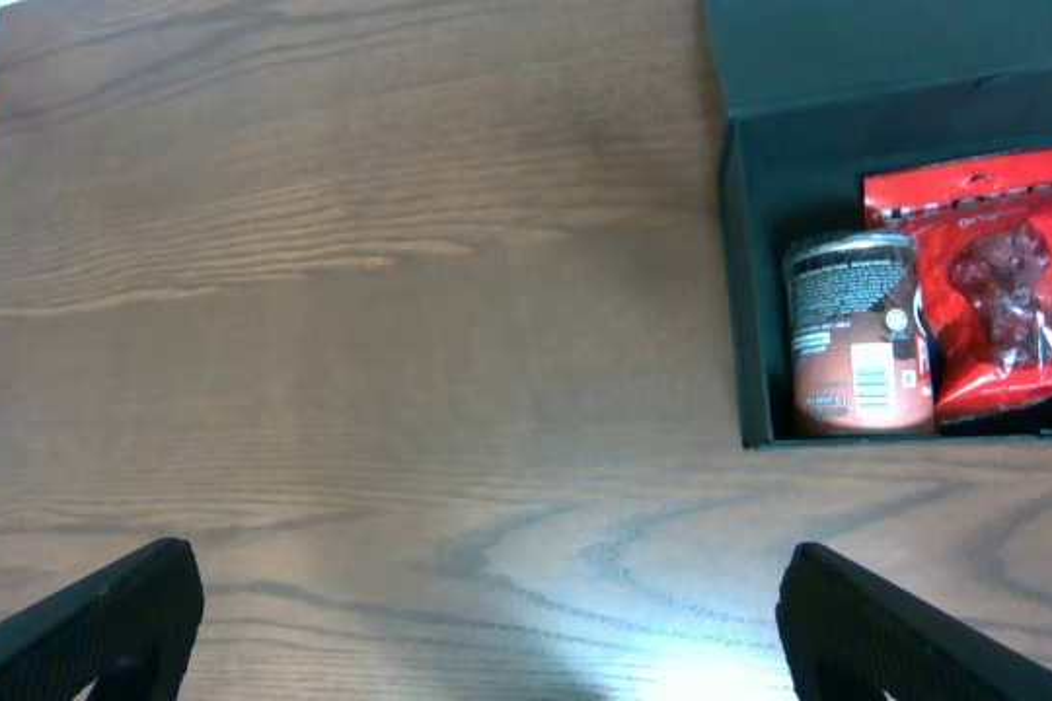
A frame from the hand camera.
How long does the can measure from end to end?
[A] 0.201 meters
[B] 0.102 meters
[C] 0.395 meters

[B] 0.102 meters

